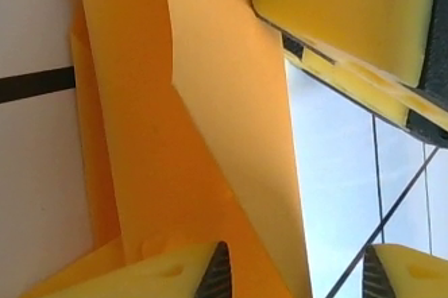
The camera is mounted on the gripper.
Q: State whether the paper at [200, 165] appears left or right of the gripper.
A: Left, no doubt.
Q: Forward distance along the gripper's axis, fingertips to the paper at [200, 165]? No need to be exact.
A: Still 0.03 meters.
